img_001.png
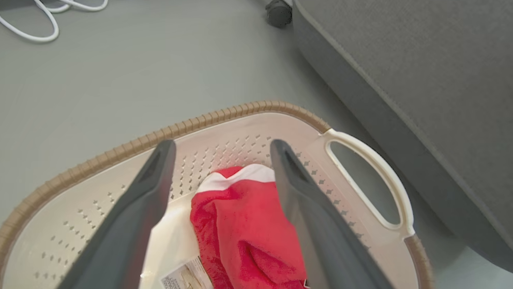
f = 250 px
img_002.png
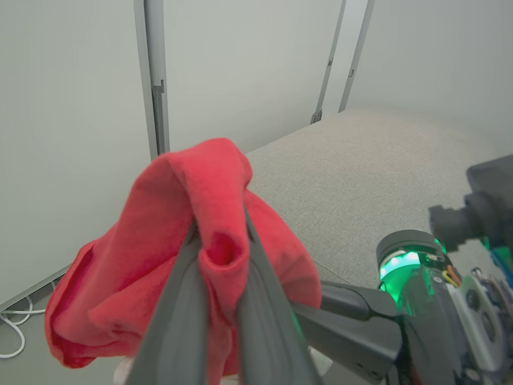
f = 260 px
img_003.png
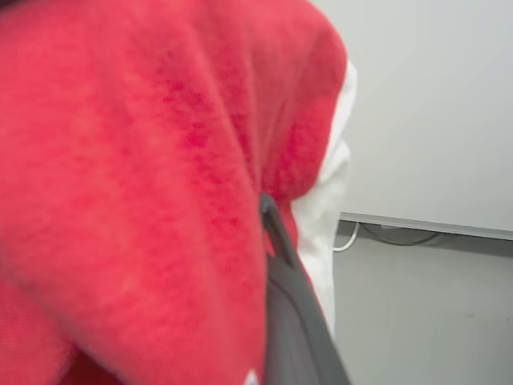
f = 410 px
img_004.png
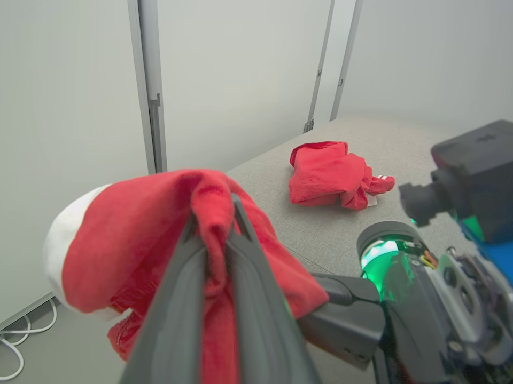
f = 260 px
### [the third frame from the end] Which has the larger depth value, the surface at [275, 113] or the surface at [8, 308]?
surface at [275, 113]

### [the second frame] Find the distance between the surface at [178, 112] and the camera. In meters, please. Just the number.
0.753

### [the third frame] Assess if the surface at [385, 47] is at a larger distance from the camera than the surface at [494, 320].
No

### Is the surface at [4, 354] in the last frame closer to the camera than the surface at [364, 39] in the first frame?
No

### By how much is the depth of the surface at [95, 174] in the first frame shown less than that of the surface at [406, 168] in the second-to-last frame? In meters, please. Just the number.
0.495

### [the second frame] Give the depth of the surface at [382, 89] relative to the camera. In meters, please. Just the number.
1.276

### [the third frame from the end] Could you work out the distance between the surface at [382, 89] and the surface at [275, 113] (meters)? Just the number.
0.532

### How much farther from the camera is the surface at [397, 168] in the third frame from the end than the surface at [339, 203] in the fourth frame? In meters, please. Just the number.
0.126

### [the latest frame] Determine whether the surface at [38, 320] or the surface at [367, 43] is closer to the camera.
surface at [38, 320]

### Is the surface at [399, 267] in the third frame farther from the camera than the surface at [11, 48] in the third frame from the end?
Yes

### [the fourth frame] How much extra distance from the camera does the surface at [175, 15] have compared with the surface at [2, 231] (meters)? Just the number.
0.160

